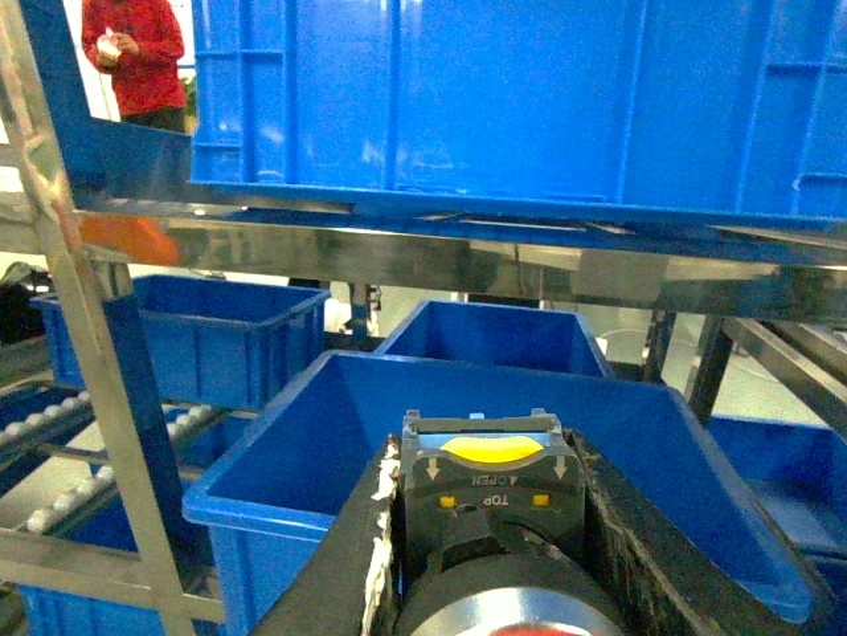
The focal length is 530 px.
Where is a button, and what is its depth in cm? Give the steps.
Position in the image: (516, 447)
Opposite edges: (442, 449), (541, 449)
Span in the image = 541 - 442 = 99 px
Real span ≈ 1.6 cm
Distance = focal length · real span / span in the image = 530 · 1.6 / 99 = 8.6 cm
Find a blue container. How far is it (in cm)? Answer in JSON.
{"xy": [228, 343], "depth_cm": 93.1}
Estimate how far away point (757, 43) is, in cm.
27.0
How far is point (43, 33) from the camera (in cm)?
32.6
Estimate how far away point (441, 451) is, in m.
0.08
